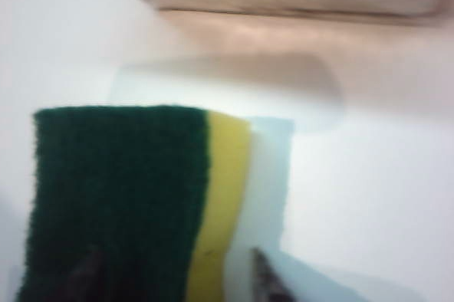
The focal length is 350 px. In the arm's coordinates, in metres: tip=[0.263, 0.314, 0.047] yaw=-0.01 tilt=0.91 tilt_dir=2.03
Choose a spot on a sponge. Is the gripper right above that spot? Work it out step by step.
Sponge: pixel (128, 202)
Going straight down, the gripper lands at: (180, 252)
Gap right in the image: about -0.011 m
Gap up in the image: about 0.013 m
Image right, in the arm's axes = (cos(yaw), sin(yaw)) = (cos(-0.01), sin(-0.01)) = (1.000, -0.010)
Image up, in the arm's axes = (-sin(yaw), cos(yaw)) = (0.010, 1.000)
Move = gap right * image right + gap up * image up = -0.011 * (1.000, -0.010) + 0.013 * (0.010, 1.000) = (-0.011, 0.013) m
New position = tip + move = (0.263, 0.314) + (-0.011, 0.013) = (0.252, 0.327) m
Length of the move = sqrt((-0.011)^2 + 0.013^2) = 0.017 m
Lined up (within 0.02 m)? 0.017 < 0.02, so yes
